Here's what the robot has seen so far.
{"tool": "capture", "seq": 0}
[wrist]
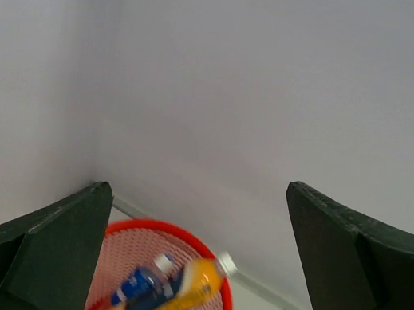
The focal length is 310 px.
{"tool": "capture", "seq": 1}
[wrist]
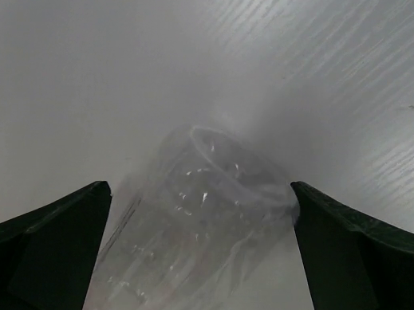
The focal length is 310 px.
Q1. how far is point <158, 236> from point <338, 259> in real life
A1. around 3.7 inches

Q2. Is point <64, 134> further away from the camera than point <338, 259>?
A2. yep

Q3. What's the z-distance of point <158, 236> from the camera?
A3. around 6.4 inches

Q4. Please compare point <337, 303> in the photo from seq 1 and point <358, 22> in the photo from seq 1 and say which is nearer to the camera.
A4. point <337, 303> in the photo from seq 1

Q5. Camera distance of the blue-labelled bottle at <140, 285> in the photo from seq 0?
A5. around 20.3 inches

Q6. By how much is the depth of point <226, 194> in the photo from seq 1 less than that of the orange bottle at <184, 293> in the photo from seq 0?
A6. 11.7 inches

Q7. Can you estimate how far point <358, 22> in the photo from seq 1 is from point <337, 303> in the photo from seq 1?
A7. around 4.2 inches

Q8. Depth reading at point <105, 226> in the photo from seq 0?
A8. around 5.6 inches

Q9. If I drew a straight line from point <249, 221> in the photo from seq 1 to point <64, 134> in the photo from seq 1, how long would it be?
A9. around 4.2 inches

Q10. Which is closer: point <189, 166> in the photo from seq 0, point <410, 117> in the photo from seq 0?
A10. point <410, 117> in the photo from seq 0

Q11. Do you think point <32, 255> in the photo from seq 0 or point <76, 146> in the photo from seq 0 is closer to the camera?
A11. point <32, 255> in the photo from seq 0

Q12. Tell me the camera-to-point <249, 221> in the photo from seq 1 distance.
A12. around 6.0 inches

